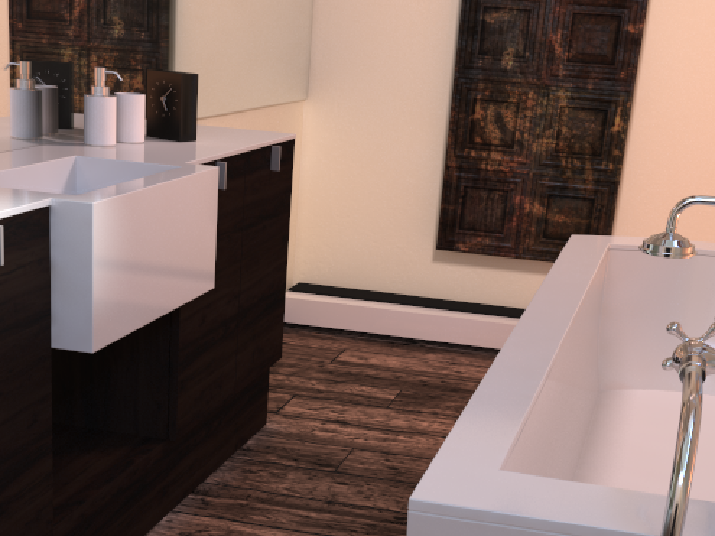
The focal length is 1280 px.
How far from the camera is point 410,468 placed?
11.4ft

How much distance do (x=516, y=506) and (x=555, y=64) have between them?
3.38 m

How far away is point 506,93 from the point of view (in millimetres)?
4741

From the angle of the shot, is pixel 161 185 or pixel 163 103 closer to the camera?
pixel 161 185

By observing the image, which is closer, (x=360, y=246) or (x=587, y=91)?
(x=587, y=91)

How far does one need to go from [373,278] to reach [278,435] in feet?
4.86

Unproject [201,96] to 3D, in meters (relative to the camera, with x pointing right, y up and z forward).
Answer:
(-0.46, 0.50, 3.89)

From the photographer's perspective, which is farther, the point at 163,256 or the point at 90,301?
the point at 163,256

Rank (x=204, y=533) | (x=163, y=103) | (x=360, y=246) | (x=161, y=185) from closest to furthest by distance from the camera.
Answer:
(x=161, y=185), (x=204, y=533), (x=163, y=103), (x=360, y=246)

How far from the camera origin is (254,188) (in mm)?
3314

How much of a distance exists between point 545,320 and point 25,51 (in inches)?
50.2

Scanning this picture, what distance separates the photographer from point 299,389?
4149 millimetres

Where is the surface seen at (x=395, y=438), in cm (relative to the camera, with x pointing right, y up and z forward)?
(11, -50, 373)

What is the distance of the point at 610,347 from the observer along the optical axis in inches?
133

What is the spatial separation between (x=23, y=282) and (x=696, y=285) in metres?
1.89

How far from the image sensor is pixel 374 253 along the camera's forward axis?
5.04 meters

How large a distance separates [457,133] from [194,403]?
207cm

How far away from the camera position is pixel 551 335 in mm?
2322

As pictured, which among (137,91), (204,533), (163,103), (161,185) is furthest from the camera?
(137,91)

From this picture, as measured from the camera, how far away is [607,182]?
15.5ft

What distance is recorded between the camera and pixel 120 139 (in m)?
3.11

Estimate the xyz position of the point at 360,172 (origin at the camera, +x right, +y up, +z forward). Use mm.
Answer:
(12, 360, 4991)

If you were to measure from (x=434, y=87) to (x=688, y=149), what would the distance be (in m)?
0.95
